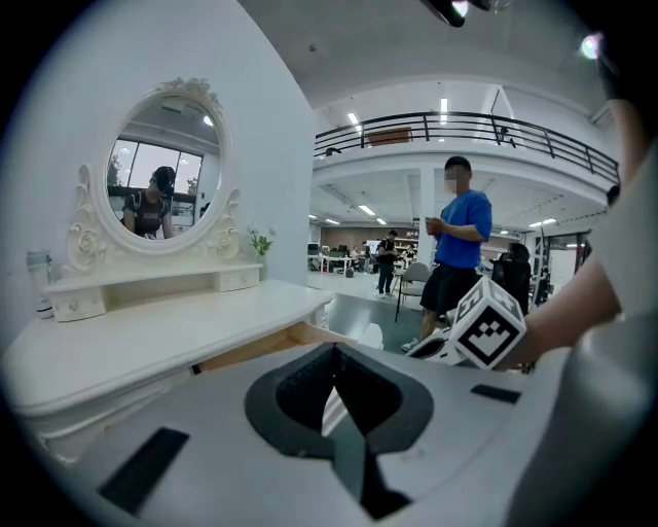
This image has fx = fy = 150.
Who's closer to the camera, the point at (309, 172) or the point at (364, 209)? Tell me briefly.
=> The closer one is the point at (309, 172).
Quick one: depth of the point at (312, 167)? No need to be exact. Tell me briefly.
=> Roughly 109 cm.
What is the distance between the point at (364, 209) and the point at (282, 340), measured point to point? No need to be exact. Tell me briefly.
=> Best guess: 428 cm.
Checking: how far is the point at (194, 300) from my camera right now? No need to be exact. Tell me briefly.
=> 39 cm from the camera.
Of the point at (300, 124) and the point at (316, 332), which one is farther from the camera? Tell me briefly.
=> The point at (300, 124), I'd say.
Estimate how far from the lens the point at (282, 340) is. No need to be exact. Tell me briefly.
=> About 48 cm from the camera.
